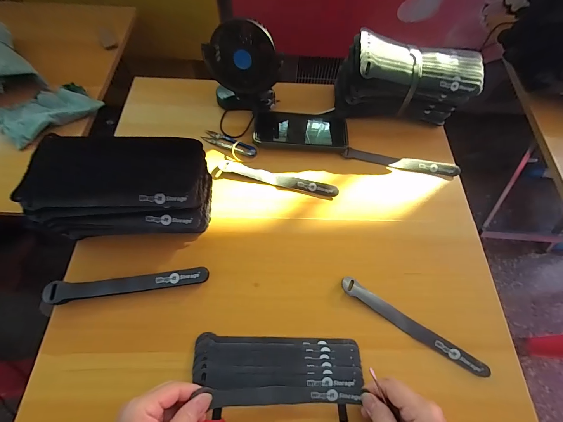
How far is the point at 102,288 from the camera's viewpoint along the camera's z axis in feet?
1.134

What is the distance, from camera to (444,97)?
46.1cm

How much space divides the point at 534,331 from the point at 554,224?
0.392 metres

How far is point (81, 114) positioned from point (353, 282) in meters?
0.588

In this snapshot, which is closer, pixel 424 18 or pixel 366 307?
pixel 366 307

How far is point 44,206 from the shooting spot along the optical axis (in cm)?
32.4

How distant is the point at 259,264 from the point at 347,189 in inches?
7.37

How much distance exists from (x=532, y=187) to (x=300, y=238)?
44.55 inches

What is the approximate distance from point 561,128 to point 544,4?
13.51 inches

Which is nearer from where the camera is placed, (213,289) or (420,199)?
(213,289)

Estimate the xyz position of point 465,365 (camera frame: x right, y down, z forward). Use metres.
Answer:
(0.228, 0.191, 0.336)

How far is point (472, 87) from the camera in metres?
0.439

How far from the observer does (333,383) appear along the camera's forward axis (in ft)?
1.055

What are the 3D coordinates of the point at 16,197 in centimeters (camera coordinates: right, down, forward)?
(-29.6, -1.5, 30.3)

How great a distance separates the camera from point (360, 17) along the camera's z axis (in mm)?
783

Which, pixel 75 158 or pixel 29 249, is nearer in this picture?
pixel 75 158

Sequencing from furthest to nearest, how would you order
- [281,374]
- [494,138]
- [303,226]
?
[494,138], [303,226], [281,374]

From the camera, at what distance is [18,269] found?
819 mm

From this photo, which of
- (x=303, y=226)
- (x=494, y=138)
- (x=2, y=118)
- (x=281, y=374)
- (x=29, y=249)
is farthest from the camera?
(x=494, y=138)

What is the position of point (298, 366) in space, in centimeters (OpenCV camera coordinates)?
(2.0, 19.0, 33.1)

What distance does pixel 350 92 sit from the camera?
463mm

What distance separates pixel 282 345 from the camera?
0.344 m

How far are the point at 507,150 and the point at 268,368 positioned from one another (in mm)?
1235
